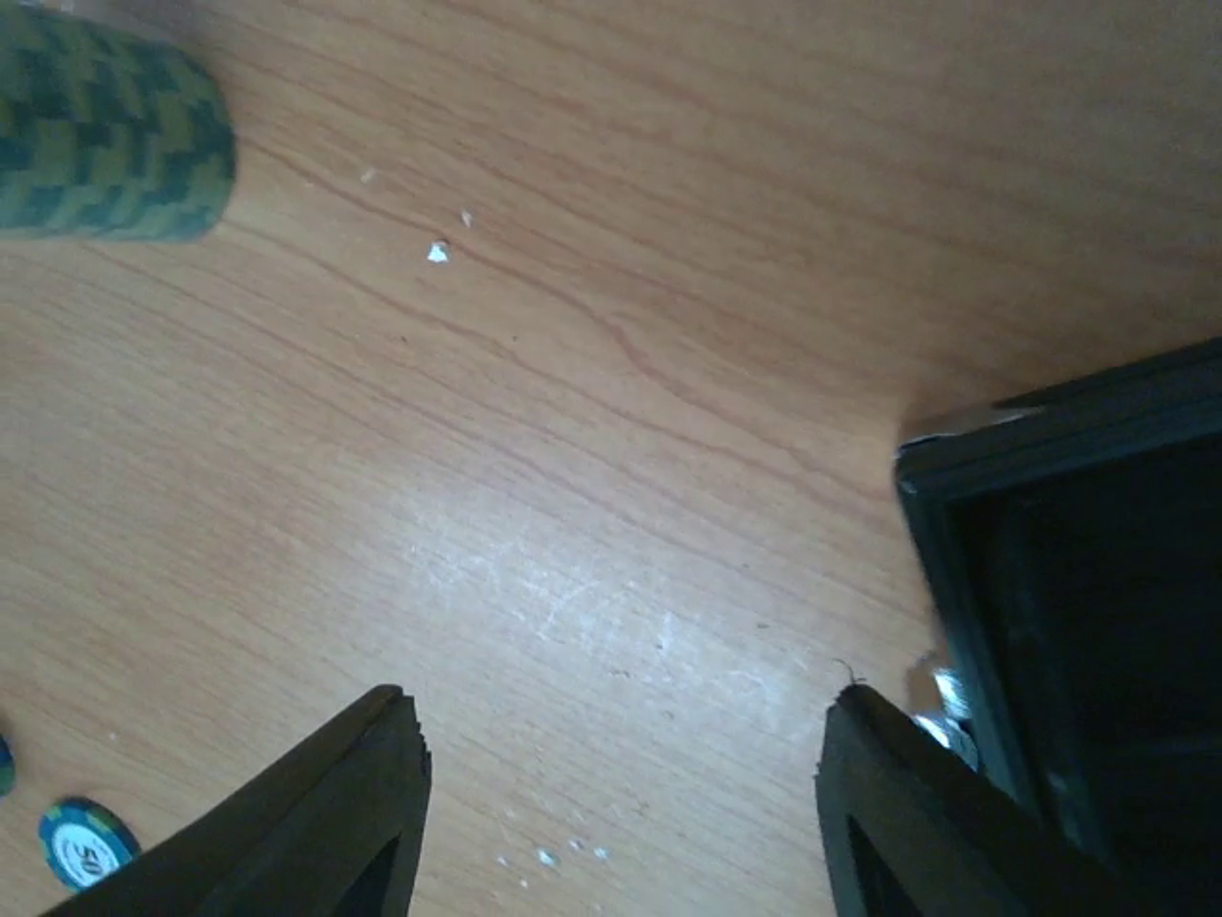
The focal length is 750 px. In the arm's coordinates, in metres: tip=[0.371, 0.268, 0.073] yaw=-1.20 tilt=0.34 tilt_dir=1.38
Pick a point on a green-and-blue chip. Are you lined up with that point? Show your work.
Green-and-blue chip: at (90, 845)
Going straight down, the gripper lands at: (704, 555)
Error right in the picture ≈ -0.191 m
Error up in the picture ≈ -0.122 m
Picture right, in the arm's axes = (cos(yaw), sin(yaw)) = (cos(-1.20), sin(-1.20)) = (0.362, -0.932)
Picture up, in the arm's axes = (-sin(yaw), cos(yaw)) = (0.932, 0.362)
Move = error right · picture right + error up · picture up = -0.191 · (0.362, -0.932) + (-0.122) · (0.932, 0.362) = (-0.183, 0.134) m
Goal = tip + move = (0.371, 0.268) + (-0.183, 0.134) = (0.188, 0.402) m
Length of the move = √((-0.183)² + 0.134²) = 0.227 m
Lined up (within 0.02 m)? 0.227 ≥ 0.02, so no
